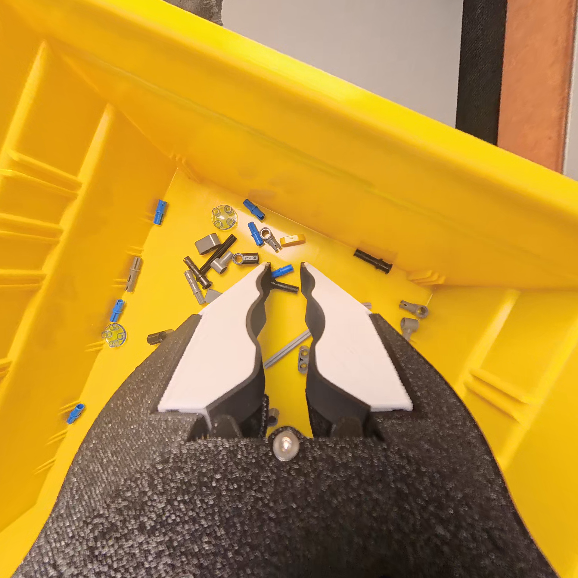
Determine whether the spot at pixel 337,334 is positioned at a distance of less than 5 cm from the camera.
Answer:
nope
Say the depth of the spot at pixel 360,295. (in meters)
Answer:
0.152 m
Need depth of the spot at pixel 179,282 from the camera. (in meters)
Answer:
0.161 m
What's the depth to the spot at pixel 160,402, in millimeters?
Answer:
64 mm
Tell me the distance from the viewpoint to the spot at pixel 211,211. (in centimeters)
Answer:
15.7 cm
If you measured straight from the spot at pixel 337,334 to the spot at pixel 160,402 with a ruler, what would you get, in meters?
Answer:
0.057 m
